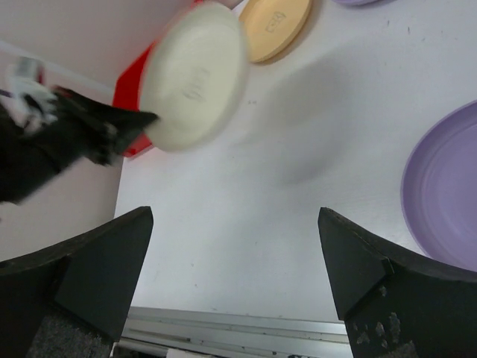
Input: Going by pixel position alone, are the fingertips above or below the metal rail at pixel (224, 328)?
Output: In the image, the fingertips are above the metal rail at pixel (224, 328).
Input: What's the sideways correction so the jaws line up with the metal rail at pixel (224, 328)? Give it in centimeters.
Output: Around 2.8 cm to the left.
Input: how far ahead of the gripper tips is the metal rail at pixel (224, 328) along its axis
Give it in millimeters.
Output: Looks like 36 mm.
